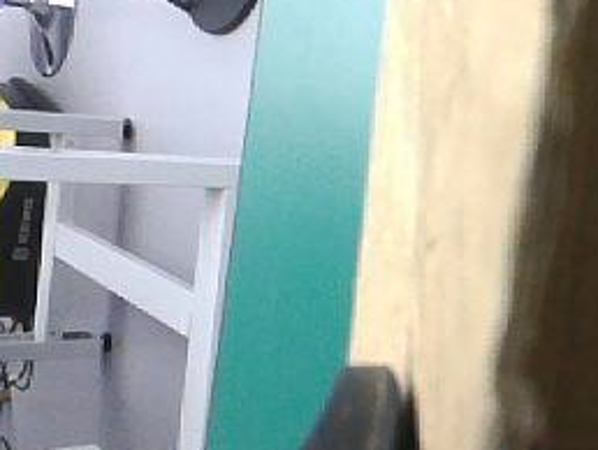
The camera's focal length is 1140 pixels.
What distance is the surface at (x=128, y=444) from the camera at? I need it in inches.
119.7
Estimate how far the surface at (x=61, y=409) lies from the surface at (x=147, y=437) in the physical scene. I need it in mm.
701
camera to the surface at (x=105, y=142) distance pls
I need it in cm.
328.5
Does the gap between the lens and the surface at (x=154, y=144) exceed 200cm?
yes
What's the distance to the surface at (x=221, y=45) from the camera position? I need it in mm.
2691
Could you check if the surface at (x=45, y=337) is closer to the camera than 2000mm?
no
